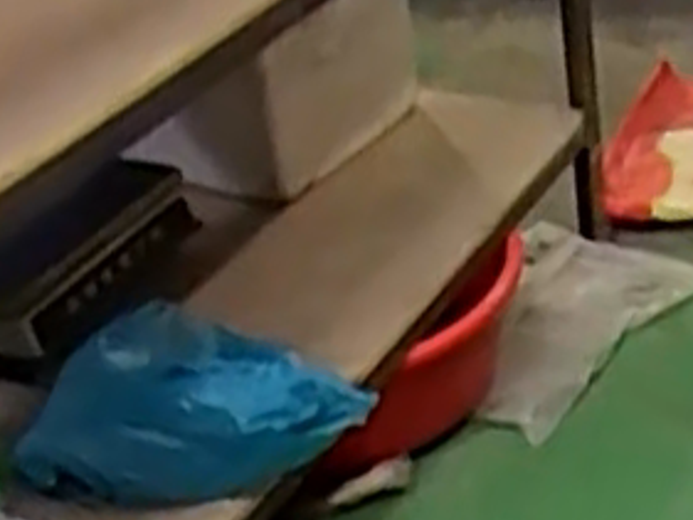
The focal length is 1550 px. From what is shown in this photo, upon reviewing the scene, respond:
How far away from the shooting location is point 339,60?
5.428ft

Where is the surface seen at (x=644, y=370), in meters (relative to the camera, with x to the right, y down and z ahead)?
(0.324, 0.120, 1.677)

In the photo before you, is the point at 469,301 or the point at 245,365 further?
the point at 469,301

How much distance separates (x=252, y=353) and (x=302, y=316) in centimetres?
38.2

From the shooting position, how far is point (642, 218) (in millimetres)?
1937

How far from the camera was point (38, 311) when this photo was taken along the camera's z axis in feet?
5.104

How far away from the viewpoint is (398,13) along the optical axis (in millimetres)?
1751

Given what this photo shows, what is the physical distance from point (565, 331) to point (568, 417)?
153 mm

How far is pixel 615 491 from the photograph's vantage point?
1.542m

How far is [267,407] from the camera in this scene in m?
1.247

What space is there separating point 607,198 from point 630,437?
457 millimetres

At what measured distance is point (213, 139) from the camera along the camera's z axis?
175.4 cm

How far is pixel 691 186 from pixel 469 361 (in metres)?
0.453

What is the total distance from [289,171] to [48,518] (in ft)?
1.673

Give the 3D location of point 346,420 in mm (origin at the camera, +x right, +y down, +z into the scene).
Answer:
(0, 129, 1252)

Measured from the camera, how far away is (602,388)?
5.411 ft

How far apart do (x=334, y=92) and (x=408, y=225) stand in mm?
186

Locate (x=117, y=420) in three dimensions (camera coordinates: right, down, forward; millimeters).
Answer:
(-189, 132, 1289)

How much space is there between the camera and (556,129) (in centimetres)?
171.1
